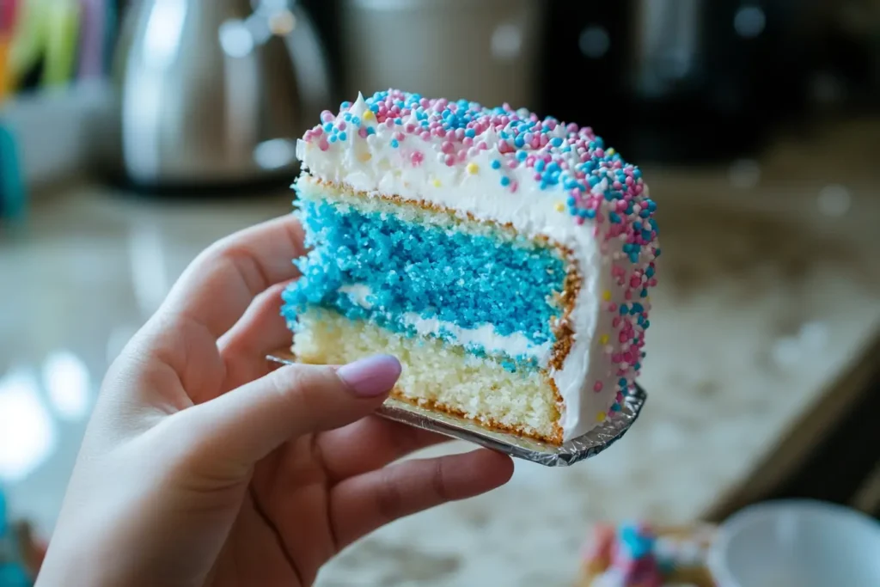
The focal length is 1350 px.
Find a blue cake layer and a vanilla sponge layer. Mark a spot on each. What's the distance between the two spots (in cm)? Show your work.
Blue cake layer: at (426, 274), depth ≈ 34.6 cm
Vanilla sponge layer: at (436, 372), depth ≈ 35.3 cm
Offset in the image plane ≈ 2.6 cm
Depth offset = 35.3 - 34.6 = 0.7 cm
Straight-line distance = sqrt(offset in the image plane^2 + depth offset^2) = sqrt(2.6^2 + 0.7^2) = 2.7 cm
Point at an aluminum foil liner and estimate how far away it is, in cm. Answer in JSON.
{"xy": [512, 440], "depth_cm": 33.6}
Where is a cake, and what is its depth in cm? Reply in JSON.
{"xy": [475, 259], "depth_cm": 33.5}
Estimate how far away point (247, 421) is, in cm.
29.9
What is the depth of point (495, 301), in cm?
33.8
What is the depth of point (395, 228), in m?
0.346
